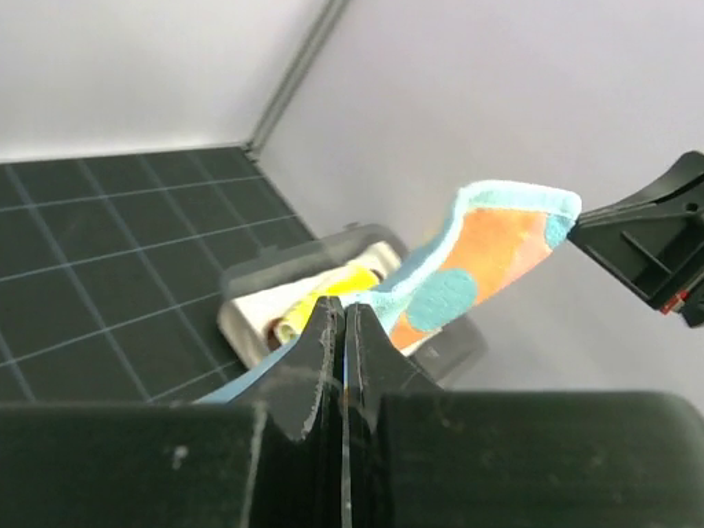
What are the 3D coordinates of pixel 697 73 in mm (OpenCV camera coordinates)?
(465, -256, 705)

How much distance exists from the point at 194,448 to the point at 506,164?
90.3 cm

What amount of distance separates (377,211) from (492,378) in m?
0.377

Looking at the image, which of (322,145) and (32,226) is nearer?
(32,226)

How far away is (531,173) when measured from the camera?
85.9cm

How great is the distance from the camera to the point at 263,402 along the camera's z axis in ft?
0.258

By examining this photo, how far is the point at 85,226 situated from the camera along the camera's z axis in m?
0.763

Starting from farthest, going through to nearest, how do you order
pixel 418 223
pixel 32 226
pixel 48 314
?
1. pixel 418 223
2. pixel 32 226
3. pixel 48 314

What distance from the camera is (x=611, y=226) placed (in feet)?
1.106

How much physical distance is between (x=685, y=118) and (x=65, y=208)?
87.5cm

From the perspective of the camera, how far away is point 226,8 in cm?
82.9

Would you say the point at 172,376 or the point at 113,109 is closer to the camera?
the point at 172,376

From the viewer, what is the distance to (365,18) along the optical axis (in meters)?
0.951

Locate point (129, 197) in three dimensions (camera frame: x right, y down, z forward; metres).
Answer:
(-0.348, -0.105, 0.844)

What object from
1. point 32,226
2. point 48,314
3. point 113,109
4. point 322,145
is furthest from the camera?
point 322,145

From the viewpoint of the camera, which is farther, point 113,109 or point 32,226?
point 113,109

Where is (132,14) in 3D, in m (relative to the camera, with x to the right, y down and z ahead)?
(-0.302, -0.343, 0.727)

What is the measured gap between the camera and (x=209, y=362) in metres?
0.729

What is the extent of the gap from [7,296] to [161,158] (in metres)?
0.388

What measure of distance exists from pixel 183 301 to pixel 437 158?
0.489m

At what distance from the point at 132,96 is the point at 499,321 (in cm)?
71.5

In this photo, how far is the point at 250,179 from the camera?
1052mm

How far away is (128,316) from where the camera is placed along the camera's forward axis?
0.705 meters
